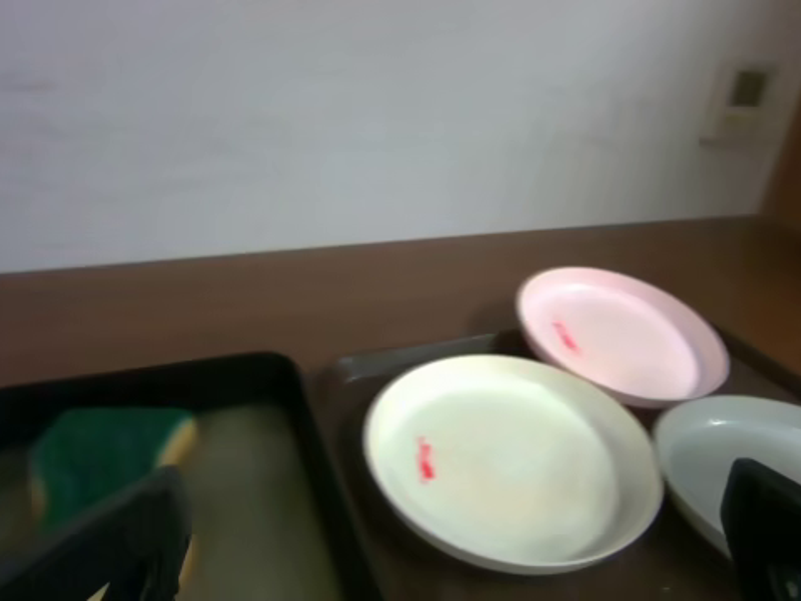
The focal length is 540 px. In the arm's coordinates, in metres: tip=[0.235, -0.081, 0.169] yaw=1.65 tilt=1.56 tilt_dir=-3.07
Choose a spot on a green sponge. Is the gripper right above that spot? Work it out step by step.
Green sponge: pixel (104, 444)
Where the gripper would land: below the image
Error right in the image ~ -0.172 m
Error up in the image ~ 0.152 m
Image right, in the arm's axes = (cos(yaw), sin(yaw)) = (cos(1.65), sin(1.65)) = (-0.079, 0.997)
Image up, in the arm's axes = (-sin(yaw), cos(yaw)) = (-0.997, -0.079)
Move = error right * image right + error up * image up = -0.172 * (-0.079, 0.997) + 0.152 * (-0.997, -0.079) = (-0.138, -0.183) m
Target = tip + move = (0.235, -0.081) + (-0.138, -0.183) = (0.097, -0.264) m
Length of the move = sqrt((-0.138)**2 + (-0.183)**2) = 0.229 m
Lined up (within 0.02 m)? 0.229 >= 0.02, so no
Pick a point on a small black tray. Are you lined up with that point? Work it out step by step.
Small black tray: pixel (0, 418)
Where the gripper would land: below the image
Error right in the image ~ -0.243 m
Error up in the image ~ 0.173 m
Image right, in the arm's axes = (cos(yaw), sin(yaw)) = (cos(1.65), sin(1.65)) = (-0.079, 0.997)
Image up, in the arm's axes = (-sin(yaw), cos(yaw)) = (-0.997, -0.079)
Move = error right * image right + error up * image up = -0.243 * (-0.079, 0.997) + 0.173 * (-0.997, -0.079) = (-0.153, -0.256) m
Target = tip + move = (0.235, -0.081) + (-0.153, -0.256) = (0.082, -0.337) m
Length of the move = sqrt((-0.153)**2 + (-0.256)**2) = 0.298 m
Lined up (within 0.02 m)? 0.298 >= 0.02, so no
